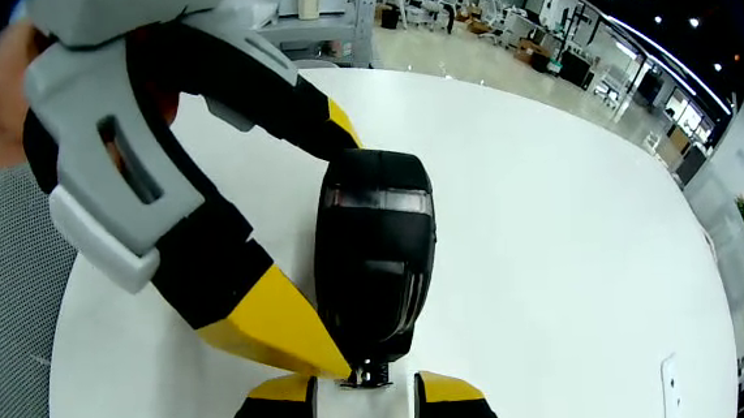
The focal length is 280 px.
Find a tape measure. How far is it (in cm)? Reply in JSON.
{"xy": [374, 250], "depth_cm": 9.0}
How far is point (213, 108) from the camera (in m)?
0.11
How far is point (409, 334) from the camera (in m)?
0.11
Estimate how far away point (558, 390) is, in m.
0.14
